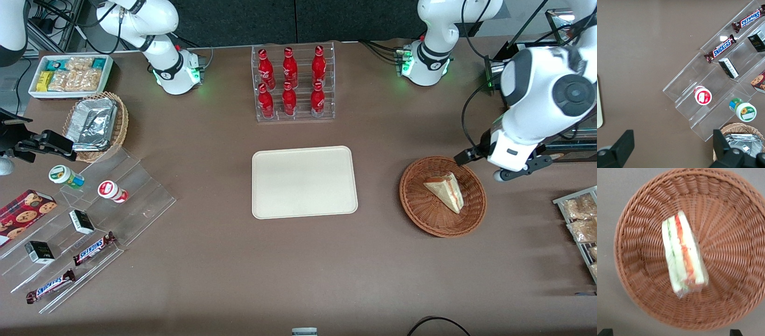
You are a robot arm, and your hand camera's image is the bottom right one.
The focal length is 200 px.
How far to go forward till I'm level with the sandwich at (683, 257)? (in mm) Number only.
142

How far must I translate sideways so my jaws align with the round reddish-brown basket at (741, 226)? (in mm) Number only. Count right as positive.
116

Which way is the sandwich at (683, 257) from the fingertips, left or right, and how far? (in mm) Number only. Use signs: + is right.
7

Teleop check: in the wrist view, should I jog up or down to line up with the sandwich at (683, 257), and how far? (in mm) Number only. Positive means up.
47

